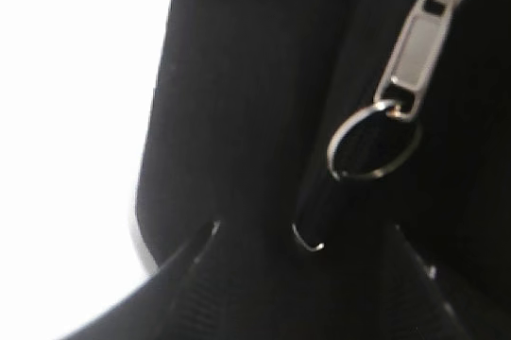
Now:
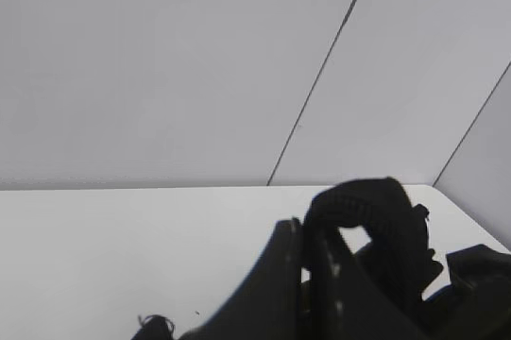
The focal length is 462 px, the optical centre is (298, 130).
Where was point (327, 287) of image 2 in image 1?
on the gripper
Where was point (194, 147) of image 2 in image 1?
out of view
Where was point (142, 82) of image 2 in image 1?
out of view
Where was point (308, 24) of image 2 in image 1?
out of view
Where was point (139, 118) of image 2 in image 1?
out of view
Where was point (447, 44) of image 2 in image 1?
out of view
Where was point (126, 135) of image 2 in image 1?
out of view
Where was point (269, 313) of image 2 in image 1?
on the gripper
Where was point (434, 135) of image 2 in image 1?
out of view
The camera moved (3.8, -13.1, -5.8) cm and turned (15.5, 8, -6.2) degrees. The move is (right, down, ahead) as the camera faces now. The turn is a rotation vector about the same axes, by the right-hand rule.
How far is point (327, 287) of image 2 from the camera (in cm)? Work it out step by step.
In image 1: it moves with the camera, so can't triangulate
Estimated depth: about 8.5 cm
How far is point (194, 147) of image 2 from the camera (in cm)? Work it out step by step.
In image 1: out of view, so can't triangulate
Estimated depth: about 55.1 cm
